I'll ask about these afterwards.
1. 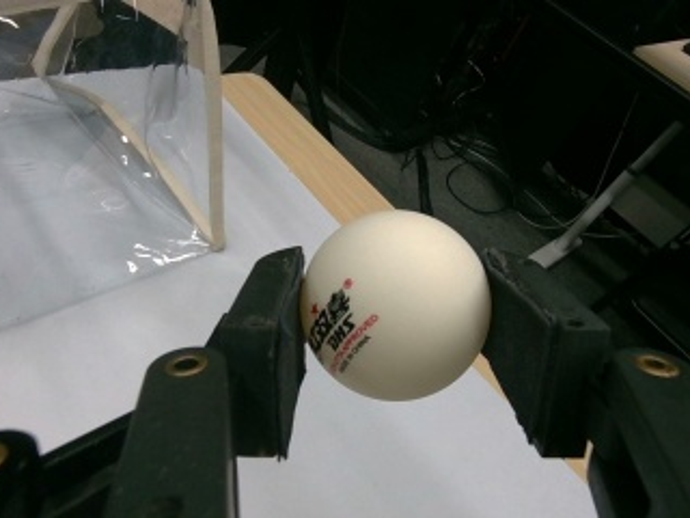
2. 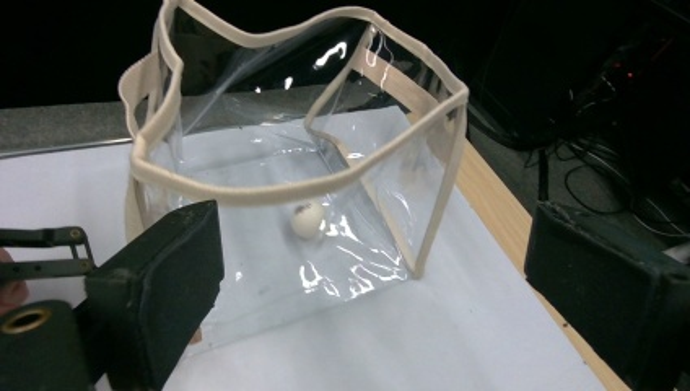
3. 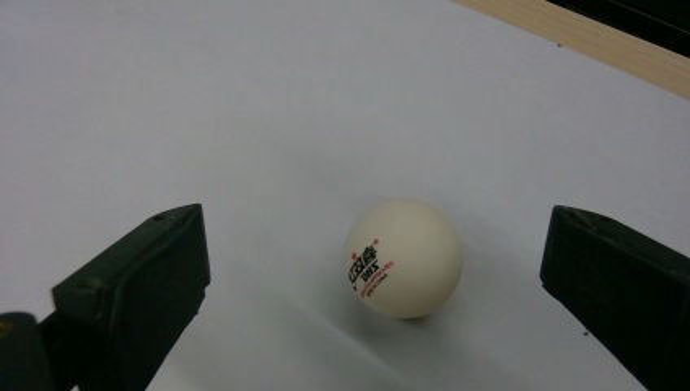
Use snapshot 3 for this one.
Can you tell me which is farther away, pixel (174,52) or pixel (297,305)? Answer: pixel (174,52)
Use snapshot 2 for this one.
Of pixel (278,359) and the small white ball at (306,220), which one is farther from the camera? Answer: small white ball at (306,220)
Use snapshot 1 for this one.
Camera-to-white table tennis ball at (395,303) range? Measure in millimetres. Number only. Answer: 83
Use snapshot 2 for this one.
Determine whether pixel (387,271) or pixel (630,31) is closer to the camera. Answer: pixel (387,271)
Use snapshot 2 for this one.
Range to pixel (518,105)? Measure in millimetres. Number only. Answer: 1485
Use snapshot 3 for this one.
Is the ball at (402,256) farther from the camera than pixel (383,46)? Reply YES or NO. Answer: NO
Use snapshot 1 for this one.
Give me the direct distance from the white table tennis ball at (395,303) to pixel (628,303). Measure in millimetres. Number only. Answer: 1019
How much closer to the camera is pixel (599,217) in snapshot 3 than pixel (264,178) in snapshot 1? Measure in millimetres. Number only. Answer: 390
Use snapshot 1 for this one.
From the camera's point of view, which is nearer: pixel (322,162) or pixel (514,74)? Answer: pixel (322,162)
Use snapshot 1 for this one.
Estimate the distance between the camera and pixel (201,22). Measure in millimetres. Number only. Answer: 280
